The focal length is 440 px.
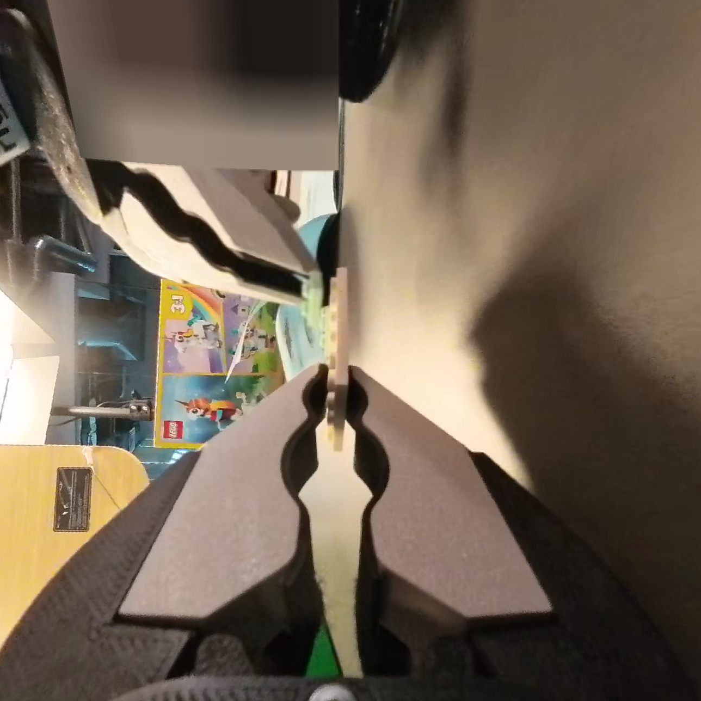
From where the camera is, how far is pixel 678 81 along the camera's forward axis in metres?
0.079

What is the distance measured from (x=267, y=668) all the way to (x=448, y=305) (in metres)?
0.196

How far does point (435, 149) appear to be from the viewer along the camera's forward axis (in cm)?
16.9

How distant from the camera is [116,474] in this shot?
1.518 ft

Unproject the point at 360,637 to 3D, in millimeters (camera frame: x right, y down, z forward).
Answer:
(4, 134, 186)

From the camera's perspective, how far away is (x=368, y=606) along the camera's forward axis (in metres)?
0.179

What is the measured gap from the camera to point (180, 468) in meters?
0.087

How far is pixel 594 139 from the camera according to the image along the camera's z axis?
0.312 ft

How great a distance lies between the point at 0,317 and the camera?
67.3cm

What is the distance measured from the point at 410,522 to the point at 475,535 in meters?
0.011

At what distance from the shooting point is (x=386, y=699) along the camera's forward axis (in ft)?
0.150

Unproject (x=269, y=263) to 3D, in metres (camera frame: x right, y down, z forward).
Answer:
(-0.026, -0.026, 0.143)

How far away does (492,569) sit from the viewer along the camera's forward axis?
67 millimetres

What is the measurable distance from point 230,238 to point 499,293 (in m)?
0.083

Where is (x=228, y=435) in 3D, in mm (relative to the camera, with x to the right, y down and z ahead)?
(-28, 20, 98)
